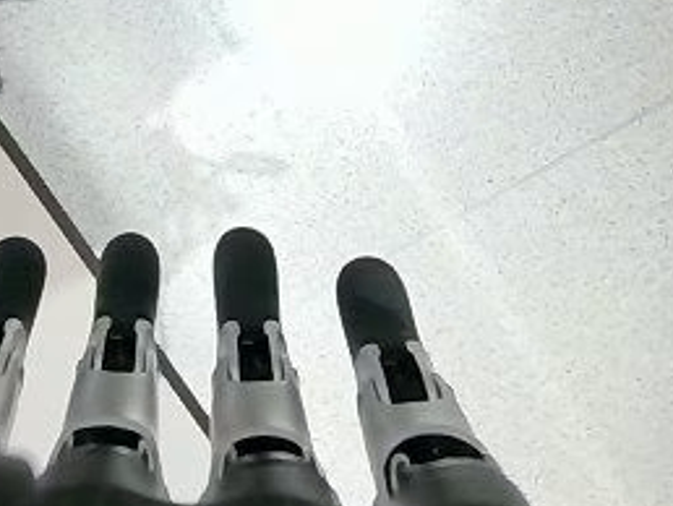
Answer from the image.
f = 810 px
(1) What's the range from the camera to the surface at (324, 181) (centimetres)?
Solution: That's 63.6 centimetres.
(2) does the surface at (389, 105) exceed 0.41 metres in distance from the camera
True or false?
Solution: true
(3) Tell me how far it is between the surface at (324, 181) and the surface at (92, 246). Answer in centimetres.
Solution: ~18.4 centimetres
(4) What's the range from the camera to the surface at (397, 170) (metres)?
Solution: Looks like 0.647 metres.
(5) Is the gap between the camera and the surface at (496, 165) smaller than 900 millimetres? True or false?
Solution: true
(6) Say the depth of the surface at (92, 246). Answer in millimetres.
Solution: Approximately 609 millimetres.
